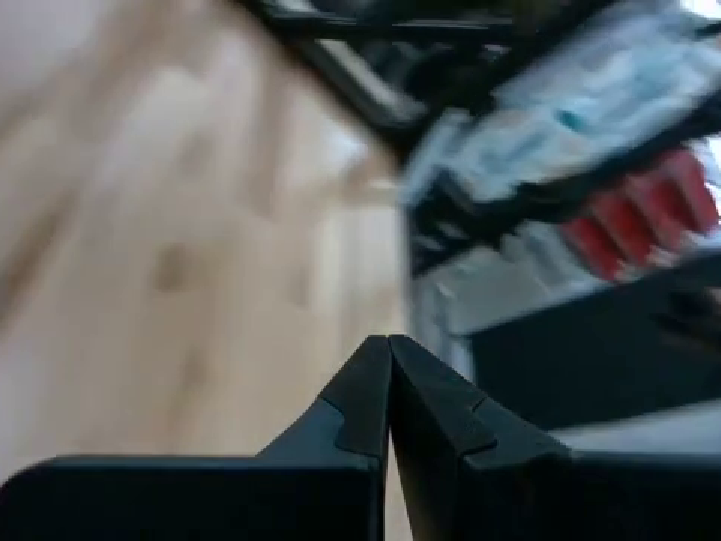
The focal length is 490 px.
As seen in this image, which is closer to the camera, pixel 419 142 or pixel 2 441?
pixel 2 441

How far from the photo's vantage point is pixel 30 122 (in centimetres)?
27.7

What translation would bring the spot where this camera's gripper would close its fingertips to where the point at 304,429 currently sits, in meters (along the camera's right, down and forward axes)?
(-0.014, 0.001, -0.046)

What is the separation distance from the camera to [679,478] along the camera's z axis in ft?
0.12

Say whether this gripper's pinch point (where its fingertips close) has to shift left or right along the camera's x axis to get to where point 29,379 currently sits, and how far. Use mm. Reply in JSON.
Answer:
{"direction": "left", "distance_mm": 157}

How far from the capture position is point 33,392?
0.21m

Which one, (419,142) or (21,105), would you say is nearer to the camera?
(21,105)

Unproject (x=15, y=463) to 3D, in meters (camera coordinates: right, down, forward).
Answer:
(-0.143, 0.080, 0.195)

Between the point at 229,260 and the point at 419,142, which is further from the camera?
the point at 419,142

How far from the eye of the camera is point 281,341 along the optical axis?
13.73 inches

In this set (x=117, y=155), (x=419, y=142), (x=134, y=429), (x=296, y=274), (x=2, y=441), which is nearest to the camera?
(x=2, y=441)

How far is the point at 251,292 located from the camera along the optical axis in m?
0.35

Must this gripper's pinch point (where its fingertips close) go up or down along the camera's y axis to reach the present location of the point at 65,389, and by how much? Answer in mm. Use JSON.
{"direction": "down", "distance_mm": 36}

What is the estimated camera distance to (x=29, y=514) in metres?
0.04

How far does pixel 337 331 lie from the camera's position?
0.41 m

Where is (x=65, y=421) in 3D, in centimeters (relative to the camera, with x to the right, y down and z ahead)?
(-13.6, 6.9, 21.7)

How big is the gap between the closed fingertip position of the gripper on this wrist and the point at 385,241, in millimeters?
446

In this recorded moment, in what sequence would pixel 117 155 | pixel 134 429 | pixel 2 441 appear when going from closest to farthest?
pixel 2 441 < pixel 134 429 < pixel 117 155

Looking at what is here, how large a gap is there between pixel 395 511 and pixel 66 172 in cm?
31.6

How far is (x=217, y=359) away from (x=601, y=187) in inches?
26.87

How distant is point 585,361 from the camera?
6.678 ft

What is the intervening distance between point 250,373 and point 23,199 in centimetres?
16.2

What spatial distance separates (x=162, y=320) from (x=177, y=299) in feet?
0.06

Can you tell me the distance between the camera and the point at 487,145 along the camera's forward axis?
3177 mm

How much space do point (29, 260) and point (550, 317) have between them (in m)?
2.31

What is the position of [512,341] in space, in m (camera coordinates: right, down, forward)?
(0.727, 0.342, 2.342)

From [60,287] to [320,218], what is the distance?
0.861 ft
